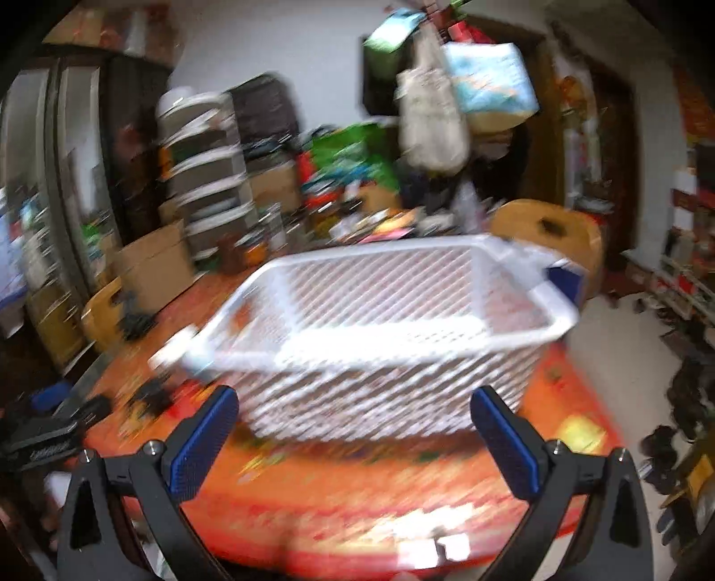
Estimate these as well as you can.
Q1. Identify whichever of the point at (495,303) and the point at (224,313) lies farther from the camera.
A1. The point at (495,303).

